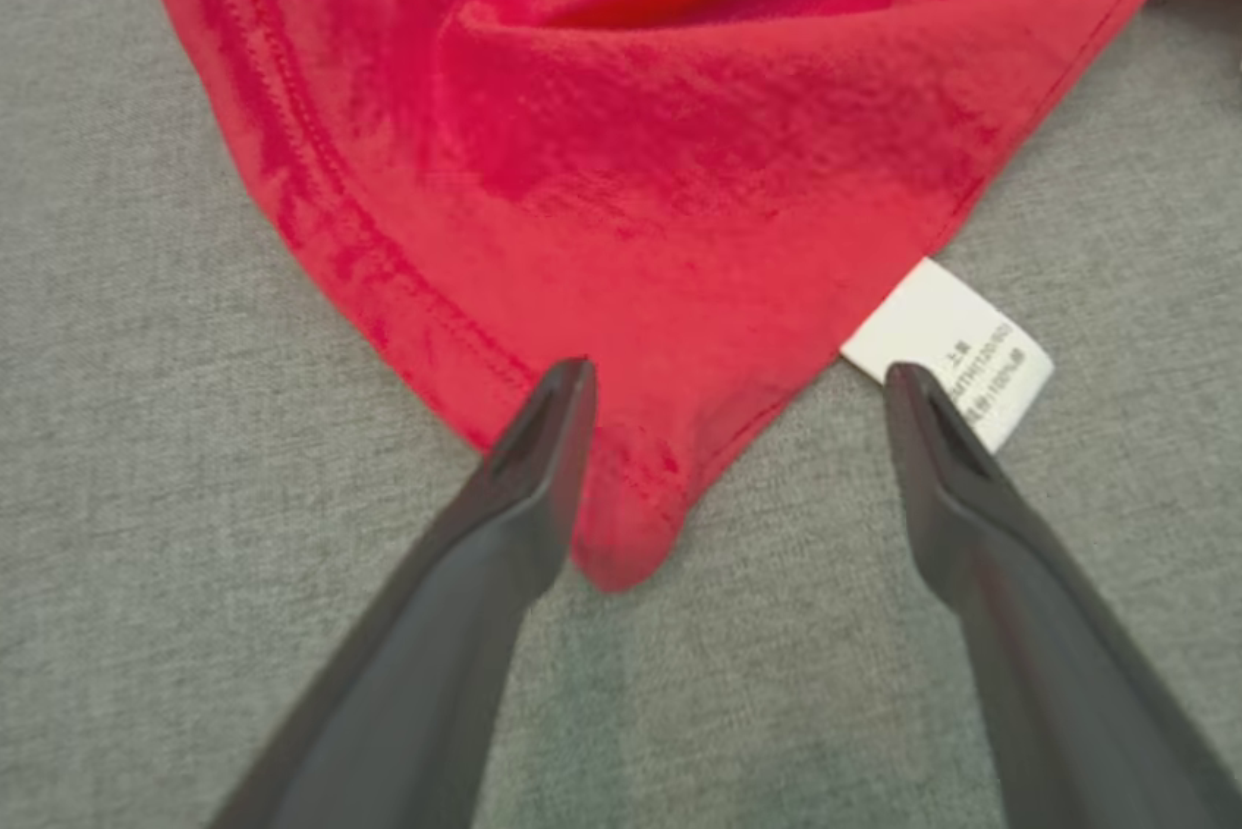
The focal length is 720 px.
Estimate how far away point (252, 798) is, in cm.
5.2
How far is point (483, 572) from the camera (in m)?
0.07
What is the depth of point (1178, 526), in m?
0.12
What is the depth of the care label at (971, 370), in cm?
12.5
